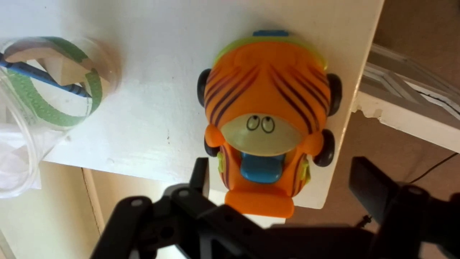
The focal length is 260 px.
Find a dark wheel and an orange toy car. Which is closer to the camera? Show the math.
Dark wheel: pixel (323, 159), depth ≈ 19.2 cm
Orange toy car: pixel (270, 95), depth ≈ 14.5 cm
Compare the depths: 14.5 < 19.2
Closer to the camera: orange toy car
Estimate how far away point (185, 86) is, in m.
0.215
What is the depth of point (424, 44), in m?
1.098
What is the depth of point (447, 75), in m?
1.136
